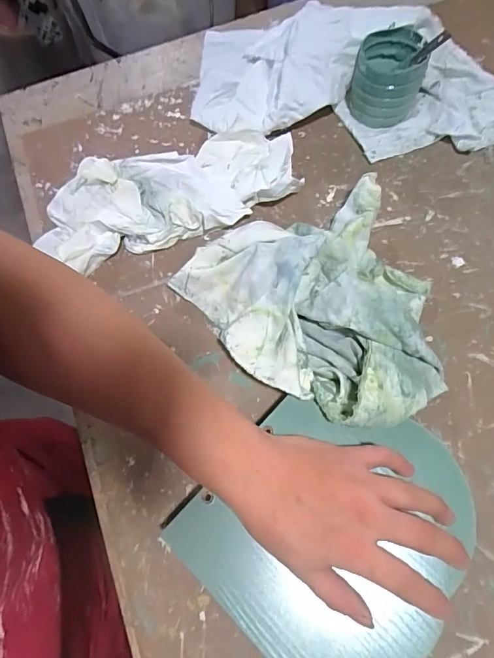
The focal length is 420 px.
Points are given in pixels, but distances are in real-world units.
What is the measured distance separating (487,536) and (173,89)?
1.797 ft

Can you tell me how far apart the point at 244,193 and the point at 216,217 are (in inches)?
1.35

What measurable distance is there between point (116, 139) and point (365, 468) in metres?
0.421

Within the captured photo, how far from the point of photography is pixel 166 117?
0.479m

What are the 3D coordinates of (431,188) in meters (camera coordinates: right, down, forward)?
(0.181, -0.137, 0.412)

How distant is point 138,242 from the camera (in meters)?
0.403

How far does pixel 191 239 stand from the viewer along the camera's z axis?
41.2 centimetres

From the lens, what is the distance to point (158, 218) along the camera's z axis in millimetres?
400

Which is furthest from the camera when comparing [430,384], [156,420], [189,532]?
[430,384]

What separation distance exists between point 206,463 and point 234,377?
10.7 cm

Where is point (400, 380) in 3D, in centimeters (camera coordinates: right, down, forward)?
(11.7, 4.0, 31.9)

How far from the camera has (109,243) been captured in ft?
1.314

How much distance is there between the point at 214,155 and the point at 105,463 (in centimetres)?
31.5

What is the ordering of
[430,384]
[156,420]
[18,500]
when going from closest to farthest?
[18,500] < [156,420] < [430,384]

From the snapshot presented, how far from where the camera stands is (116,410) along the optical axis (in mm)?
260

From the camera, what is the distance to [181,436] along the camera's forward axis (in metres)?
0.259

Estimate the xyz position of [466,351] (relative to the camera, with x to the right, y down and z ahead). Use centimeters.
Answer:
(18.5, 1.9, 35.4)

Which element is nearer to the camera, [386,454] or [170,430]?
[170,430]

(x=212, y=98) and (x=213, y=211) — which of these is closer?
(x=213, y=211)

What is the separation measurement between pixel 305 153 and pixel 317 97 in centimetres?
5.2

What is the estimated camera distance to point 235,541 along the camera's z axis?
29.1 centimetres

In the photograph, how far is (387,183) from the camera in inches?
16.44
